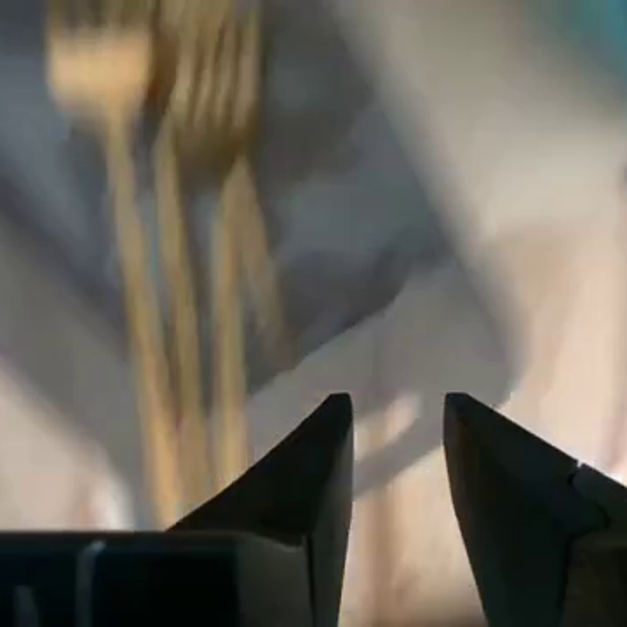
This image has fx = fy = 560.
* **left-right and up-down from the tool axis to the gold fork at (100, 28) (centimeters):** left by 8, up by 8
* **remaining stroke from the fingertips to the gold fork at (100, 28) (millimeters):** 70
